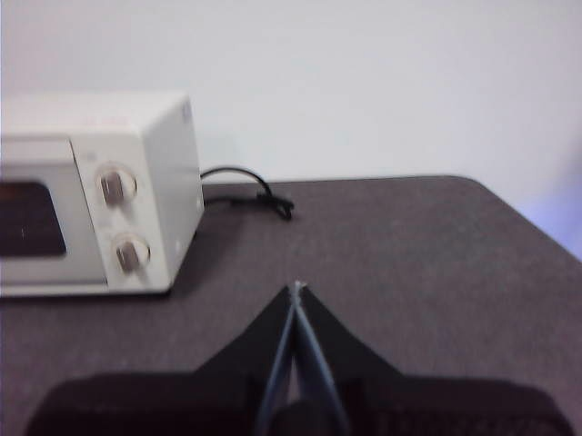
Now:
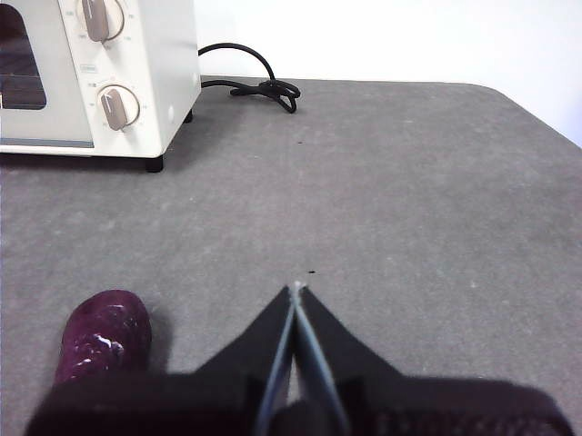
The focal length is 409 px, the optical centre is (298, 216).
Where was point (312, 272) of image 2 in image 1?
hidden
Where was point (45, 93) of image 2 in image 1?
[65, 246]
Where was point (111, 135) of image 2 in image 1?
[124, 275]
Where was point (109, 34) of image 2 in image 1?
[124, 201]
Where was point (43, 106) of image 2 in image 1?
[63, 256]
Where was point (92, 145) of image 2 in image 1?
[106, 284]
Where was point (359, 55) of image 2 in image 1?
[347, 157]
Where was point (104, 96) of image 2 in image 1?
[118, 248]
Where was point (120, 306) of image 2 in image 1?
out of view
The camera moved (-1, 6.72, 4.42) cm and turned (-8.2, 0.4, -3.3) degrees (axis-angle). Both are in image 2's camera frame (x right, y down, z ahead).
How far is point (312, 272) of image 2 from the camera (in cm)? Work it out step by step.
In image 1: hidden, so can't triangulate
Depth: about 32.3 cm
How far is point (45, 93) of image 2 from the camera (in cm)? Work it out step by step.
In image 1: (65, 246)
Lens distortion: small
Without the rotation = (65, 246) rotated by (8.2, -0.4, 3.3) degrees = (61, 174)
Shift in y = 174 - 93 = 81 px
Pixels from centre = 174 - 216 = -42 px
Depth = (focal length * move down - pixels from centre * move ahead) / shift = (409 * 6.72 - (-42) * 4.42) / 81 = (2748.48 - (-185.64)) / 81 = 2934.12 / 81 = 36.2 cm
